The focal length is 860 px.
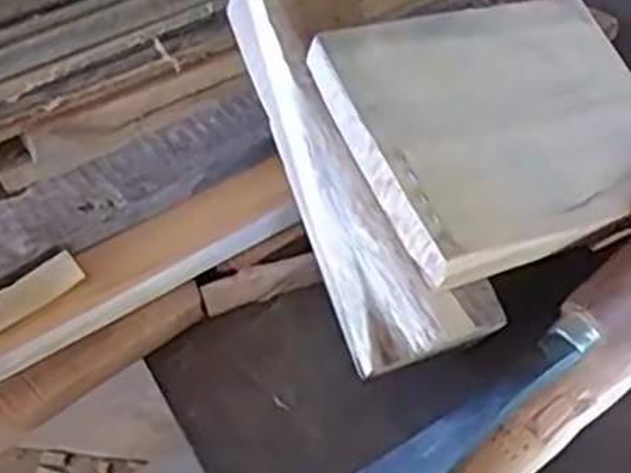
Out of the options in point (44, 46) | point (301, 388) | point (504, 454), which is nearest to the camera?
point (504, 454)

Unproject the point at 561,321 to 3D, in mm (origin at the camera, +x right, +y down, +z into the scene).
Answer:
(115, 40, 406)

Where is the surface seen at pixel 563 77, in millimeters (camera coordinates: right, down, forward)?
(133, -85, 468)

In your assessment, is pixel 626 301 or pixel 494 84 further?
pixel 494 84

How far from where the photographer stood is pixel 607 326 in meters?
0.40

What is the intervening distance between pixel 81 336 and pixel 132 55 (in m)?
0.99

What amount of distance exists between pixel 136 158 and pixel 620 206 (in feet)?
0.84

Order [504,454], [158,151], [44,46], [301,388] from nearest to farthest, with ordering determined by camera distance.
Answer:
[504,454], [301,388], [158,151], [44,46]

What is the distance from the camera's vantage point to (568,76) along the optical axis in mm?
469

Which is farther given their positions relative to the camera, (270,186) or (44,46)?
(44,46)

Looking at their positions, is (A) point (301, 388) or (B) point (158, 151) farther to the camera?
(B) point (158, 151)

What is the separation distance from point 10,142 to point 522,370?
110.5cm

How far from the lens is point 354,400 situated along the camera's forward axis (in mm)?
424

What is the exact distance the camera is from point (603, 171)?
0.44m

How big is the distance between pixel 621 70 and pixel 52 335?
335mm

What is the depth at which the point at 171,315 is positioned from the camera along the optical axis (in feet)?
1.48

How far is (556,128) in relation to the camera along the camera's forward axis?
0.45 meters

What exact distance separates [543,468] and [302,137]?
19.8cm

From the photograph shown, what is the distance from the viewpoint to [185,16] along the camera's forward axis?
138.8 cm

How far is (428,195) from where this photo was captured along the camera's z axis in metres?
0.40

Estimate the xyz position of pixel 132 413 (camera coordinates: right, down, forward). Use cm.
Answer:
(-27.3, 26.3, 127.6)

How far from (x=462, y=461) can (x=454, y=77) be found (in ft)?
0.64

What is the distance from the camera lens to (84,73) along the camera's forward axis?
133.6 centimetres
